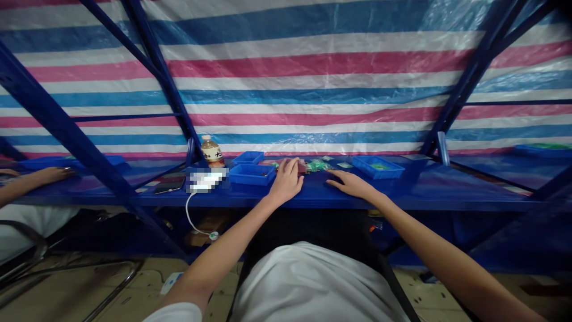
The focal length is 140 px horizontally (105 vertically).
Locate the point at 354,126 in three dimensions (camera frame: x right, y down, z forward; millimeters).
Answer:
(348, -236, 700)

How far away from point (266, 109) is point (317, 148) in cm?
36.1

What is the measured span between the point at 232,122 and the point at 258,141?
0.175m

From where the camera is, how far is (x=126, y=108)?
678 millimetres

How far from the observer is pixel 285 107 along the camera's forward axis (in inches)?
25.92

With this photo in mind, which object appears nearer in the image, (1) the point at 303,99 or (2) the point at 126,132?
(1) the point at 303,99

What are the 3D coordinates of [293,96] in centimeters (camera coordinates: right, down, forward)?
(3.5, -37.7, 61.5)

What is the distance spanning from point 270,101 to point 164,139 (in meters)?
0.629

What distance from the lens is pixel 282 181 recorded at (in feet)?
1.214

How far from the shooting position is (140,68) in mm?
543

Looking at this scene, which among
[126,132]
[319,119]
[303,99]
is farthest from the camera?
[126,132]

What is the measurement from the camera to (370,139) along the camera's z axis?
0.699 m

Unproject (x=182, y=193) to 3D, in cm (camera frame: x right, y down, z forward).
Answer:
(-32.7, 13.2, 44.8)

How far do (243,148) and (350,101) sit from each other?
582 mm

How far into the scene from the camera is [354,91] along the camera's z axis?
0.575m

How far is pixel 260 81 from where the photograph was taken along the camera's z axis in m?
0.587

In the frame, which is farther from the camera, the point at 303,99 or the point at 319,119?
the point at 319,119

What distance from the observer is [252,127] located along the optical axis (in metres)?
0.726

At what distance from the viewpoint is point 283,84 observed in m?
0.583

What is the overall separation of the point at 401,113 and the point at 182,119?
994 mm

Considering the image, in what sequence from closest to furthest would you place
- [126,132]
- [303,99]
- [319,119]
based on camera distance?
[303,99]
[319,119]
[126,132]

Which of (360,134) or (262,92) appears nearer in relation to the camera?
(262,92)

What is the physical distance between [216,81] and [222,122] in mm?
220
